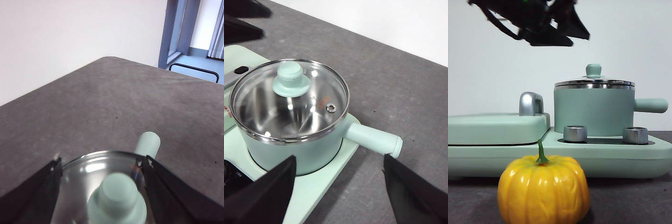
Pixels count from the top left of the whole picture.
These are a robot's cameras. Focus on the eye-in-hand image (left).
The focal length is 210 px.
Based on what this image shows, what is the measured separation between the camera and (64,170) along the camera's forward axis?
224 millimetres

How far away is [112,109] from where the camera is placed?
58.8 cm

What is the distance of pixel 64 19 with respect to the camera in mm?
664

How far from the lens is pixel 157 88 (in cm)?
68.8

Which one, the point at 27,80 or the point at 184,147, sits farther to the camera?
the point at 27,80

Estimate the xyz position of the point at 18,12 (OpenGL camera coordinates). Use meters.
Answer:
(-0.238, 0.255, -0.536)

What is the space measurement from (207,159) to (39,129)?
379mm

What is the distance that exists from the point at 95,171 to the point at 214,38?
122.04 inches

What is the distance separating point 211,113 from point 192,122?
75 mm

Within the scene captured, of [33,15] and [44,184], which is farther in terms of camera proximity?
[33,15]

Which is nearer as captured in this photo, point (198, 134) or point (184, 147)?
point (184, 147)

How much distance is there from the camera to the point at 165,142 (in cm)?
48.3

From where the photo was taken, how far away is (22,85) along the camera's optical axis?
617 millimetres

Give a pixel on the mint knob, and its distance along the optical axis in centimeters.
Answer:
(116, 202), 16.0 centimeters

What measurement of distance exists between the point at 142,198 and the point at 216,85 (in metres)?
0.65

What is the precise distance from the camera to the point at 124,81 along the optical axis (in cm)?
72.1

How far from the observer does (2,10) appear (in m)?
0.50

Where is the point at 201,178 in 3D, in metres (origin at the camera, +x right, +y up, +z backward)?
(0.168, -0.124, -0.408)
